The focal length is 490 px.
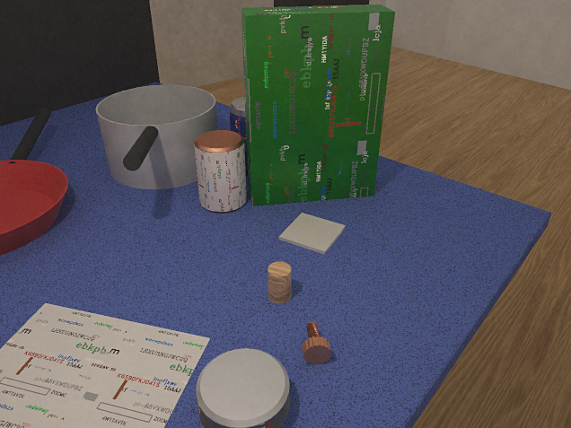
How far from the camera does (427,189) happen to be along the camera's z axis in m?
0.811

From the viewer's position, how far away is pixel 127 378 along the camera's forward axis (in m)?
0.492

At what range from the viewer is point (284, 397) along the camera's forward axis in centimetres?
43.7

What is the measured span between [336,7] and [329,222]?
30.3 centimetres

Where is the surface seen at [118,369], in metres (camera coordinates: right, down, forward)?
(-0.170, 0.158, 0.501)

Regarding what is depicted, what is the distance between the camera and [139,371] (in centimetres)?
49.9

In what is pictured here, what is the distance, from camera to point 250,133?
2.285ft

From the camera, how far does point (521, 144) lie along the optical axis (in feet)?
8.597

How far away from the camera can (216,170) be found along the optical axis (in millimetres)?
702

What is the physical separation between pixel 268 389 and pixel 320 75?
0.421 meters

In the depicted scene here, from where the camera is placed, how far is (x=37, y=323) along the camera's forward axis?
0.553 m

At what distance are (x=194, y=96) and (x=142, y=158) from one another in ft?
1.099

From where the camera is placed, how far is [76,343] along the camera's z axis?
20.84 inches

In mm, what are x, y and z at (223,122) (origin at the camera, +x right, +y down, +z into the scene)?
(-136, -201, 1052)

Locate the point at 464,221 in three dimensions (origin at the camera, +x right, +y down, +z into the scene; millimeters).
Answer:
(270, 10, 733)
